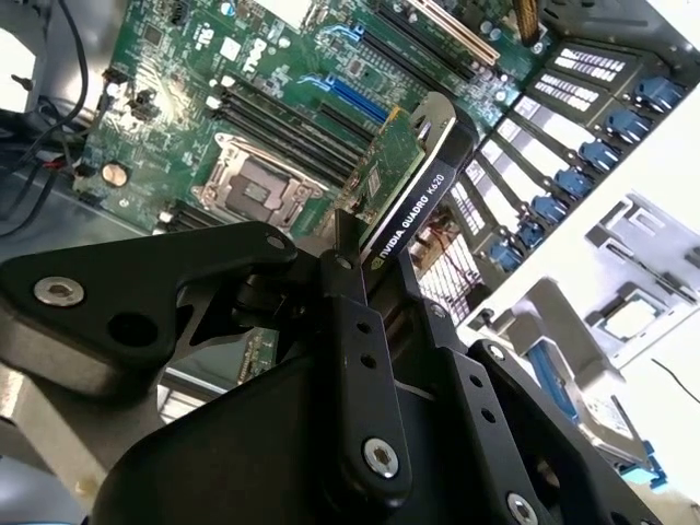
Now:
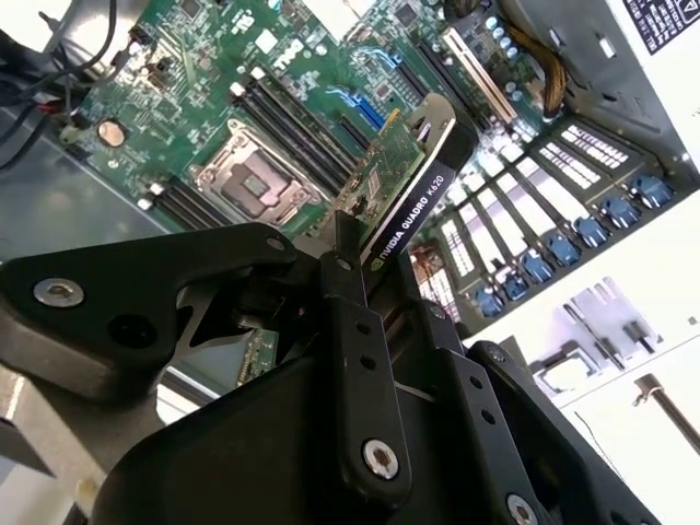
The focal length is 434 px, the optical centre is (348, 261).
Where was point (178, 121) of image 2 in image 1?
[170, 148]
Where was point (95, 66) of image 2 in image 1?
[83, 113]
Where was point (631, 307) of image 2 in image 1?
[690, 232]
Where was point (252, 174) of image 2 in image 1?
[250, 182]
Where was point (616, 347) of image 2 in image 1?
[681, 280]
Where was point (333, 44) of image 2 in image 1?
[293, 33]
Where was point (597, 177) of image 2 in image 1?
[595, 95]
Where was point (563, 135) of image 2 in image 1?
[557, 62]
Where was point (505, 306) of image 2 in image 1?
[524, 256]
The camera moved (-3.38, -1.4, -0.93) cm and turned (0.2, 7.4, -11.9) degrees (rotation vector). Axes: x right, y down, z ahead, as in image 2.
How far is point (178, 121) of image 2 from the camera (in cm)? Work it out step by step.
Match in image 1: (170, 148)
Lens distortion: small
Without the rotation = (170, 148) rotated by (-0.2, -7.4, 11.9) degrees = (131, 100)
Parallax in x = 131 - 178 = -47 px
Pixels from centre = 131 - 348 = -217 px
Depth = (focal length * move right - pixels from centre * move ahead) / parallax = (434 * (-3.38) - (-217) * (-0.93)) / (-47) = (-1466.92 - 201.81) / (-47) = -1668.73 / (-47) = 35.5 cm
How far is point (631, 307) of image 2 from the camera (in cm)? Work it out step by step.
Match in image 1: (690, 232)
Lens distortion: small
Without the rotation = (690, 232) rotated by (-0.2, -7.4, 11.9) degrees = (606, 296)
Parallax in x = 606 - 631 = -25 px
Pixels from centre = 606 - 348 = 258 px
Depth = (focal length * move right - pixels from centre * move ahead) / parallax = (434 * (-3.38) - 258 * (-0.93)) / (-25) = (-1466.92 - (-239.94)) / (-25) = -1226.98 / (-25) = 49.1 cm
